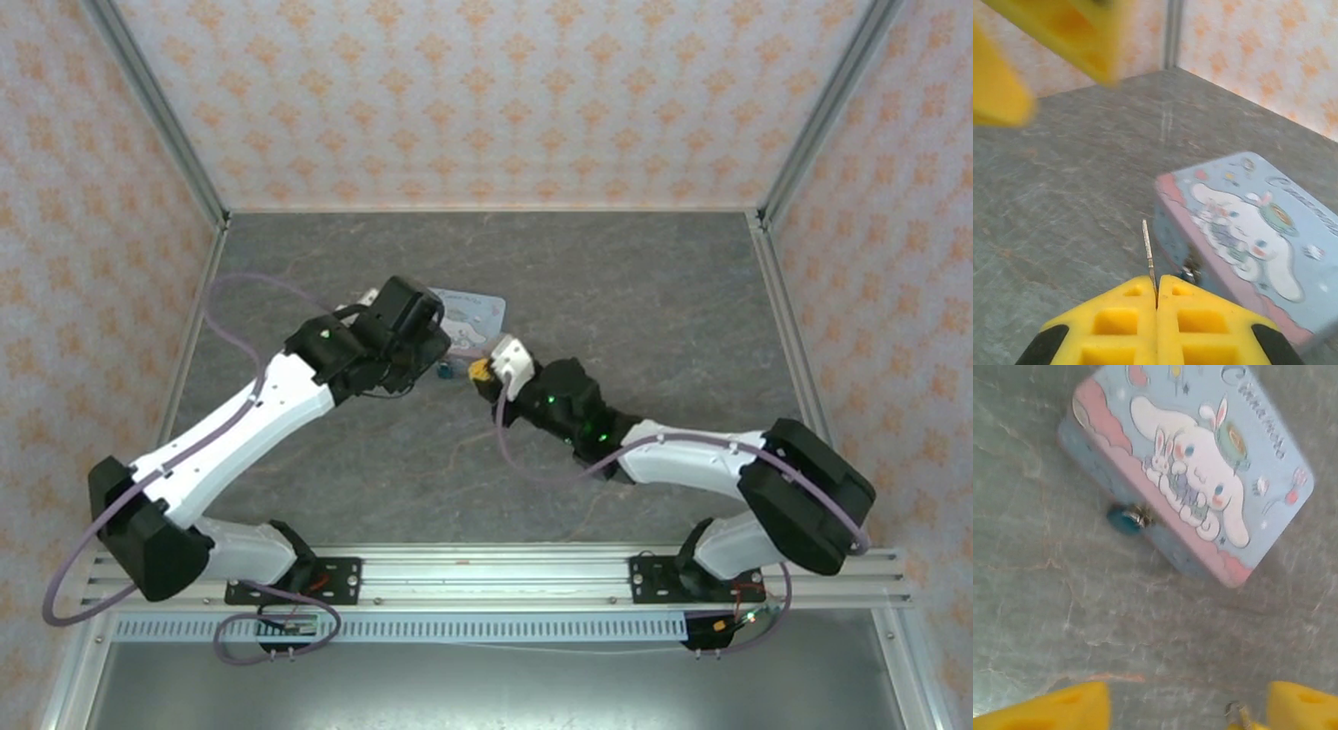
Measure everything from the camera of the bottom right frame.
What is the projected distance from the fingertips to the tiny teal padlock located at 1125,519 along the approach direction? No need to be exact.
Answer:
186 millimeters
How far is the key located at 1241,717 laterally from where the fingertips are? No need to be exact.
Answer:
right 24 millimeters
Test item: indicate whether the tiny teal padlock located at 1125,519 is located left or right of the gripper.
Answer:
left
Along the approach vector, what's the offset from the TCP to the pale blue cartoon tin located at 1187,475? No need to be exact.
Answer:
171 millimeters
